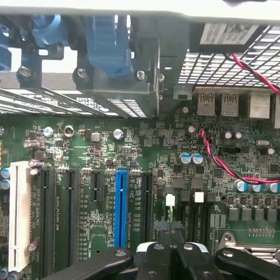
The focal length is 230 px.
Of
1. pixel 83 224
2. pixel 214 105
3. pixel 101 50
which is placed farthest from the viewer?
pixel 83 224

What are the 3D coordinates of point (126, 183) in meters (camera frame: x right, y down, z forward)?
(-0.011, 0.034, 0.183)

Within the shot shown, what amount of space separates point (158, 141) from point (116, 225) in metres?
0.076

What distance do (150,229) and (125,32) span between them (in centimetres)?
15.9

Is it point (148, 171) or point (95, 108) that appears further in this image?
point (148, 171)

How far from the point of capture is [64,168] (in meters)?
0.196

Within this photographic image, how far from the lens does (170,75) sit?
12.9cm

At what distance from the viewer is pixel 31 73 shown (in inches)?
3.33

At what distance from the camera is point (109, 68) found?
75mm

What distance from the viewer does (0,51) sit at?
0.254ft

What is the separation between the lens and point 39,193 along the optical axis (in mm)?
195

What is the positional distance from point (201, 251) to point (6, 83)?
10.3 centimetres

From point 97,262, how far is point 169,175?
0.370ft

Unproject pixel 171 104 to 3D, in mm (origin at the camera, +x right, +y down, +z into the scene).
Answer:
(25, -28, 181)

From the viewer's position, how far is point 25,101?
0.124 m

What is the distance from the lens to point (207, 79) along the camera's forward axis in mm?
138

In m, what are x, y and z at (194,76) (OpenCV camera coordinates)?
(0.032, -0.037, 0.133)

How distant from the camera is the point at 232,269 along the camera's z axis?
0.083 m

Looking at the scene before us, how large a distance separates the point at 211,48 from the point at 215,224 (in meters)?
0.163

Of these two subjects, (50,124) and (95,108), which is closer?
(95,108)

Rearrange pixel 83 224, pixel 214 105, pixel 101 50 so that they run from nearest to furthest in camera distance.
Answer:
pixel 101 50 → pixel 214 105 → pixel 83 224

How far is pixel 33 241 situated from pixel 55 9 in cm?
19.8

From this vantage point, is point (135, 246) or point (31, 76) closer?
point (31, 76)
